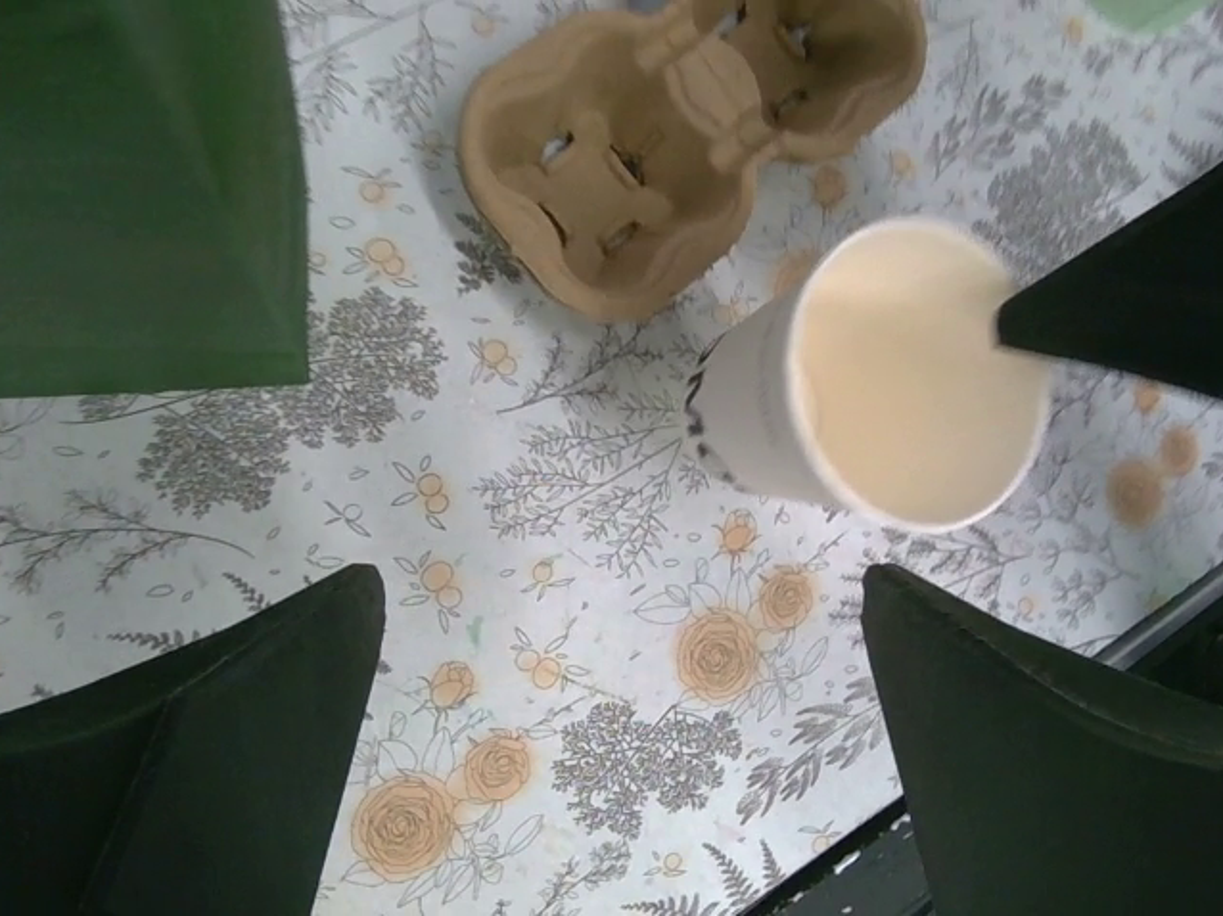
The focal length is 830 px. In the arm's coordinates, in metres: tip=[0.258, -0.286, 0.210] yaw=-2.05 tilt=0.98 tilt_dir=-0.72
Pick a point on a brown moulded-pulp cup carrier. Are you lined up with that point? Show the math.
Brown moulded-pulp cup carrier: pixel (625, 119)
Where the gripper would land if lowered vertically: (471, 539)
Error right in the picture ≈ 0.057 m
Error up in the picture ≈ 0.175 m
Picture right, in the arm's axes = (cos(yaw), sin(yaw)) = (cos(-2.05), sin(-2.05)) = (-0.461, -0.887)
Picture up, in the arm's axes = (-sin(yaw), cos(yaw)) = (0.887, -0.461)
Move = error right × picture right + error up × picture up = 0.057 × (-0.461, -0.887) + 0.175 × (0.887, -0.461) = (0.129, -0.131) m
Target = tip + move = (0.258, -0.286) + (0.129, -0.131) = (0.387, -0.417) m
Distance to move = √(0.129² + (-0.131)²) = 0.184 m
Lined up (within 0.02 m)? 0.184 ≥ 0.02, so no
